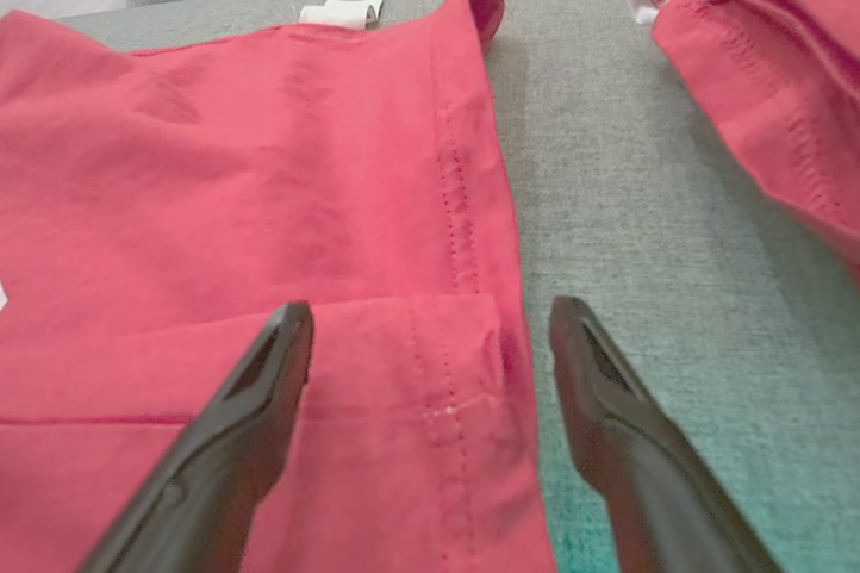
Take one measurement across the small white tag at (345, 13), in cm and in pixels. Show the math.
Physical span ≈ 3.3 cm
Edge pixels: (298, 15), (380, 12)
Apparent span = sqrt((380 - 298)^2 + (15 - 12)^2) = 82 px
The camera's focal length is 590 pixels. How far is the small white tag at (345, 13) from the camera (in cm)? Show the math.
Distance = focal length * physical span / apparent span = 590 * 3.3 / 82 = 23.7 cm
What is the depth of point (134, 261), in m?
0.147
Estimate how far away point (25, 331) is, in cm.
14.0
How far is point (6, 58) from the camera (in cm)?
20.2
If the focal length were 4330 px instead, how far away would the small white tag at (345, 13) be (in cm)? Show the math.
Distance = focal length * physical span / apparent span = 4330 * 3.3 / 82 = 174.3 cm
